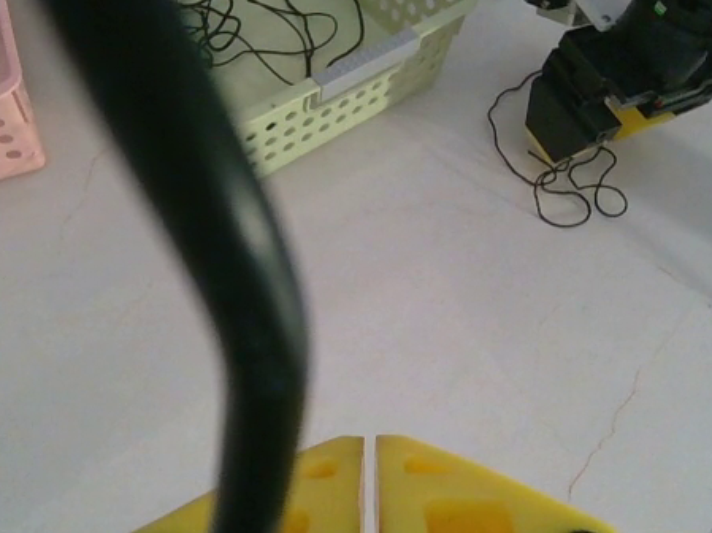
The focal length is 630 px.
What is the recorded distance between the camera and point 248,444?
44mm

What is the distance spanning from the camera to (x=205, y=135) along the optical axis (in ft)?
0.115

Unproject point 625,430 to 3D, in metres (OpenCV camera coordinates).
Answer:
(0.157, 0.095, 0.365)

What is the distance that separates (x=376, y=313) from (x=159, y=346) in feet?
0.420

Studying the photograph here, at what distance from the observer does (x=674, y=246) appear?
43.2 centimetres

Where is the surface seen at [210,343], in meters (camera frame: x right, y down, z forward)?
(-0.084, 0.044, 0.363)

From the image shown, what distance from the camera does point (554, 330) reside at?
39.0 centimetres

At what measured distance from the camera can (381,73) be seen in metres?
0.405

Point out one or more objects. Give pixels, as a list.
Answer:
- thin black cable (249,270)

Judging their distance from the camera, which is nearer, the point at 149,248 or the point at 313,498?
the point at 313,498

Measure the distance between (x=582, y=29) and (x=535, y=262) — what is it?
0.149m

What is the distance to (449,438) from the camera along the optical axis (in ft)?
1.152

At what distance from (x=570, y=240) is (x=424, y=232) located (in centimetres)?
10.2

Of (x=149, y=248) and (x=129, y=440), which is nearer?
(x=129, y=440)

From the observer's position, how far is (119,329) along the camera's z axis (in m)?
0.360

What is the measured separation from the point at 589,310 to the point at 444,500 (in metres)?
0.355

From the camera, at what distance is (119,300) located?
36.8cm

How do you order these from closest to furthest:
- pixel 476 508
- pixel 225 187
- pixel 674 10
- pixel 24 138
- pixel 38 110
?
1. pixel 225 187
2. pixel 476 508
3. pixel 674 10
4. pixel 24 138
5. pixel 38 110
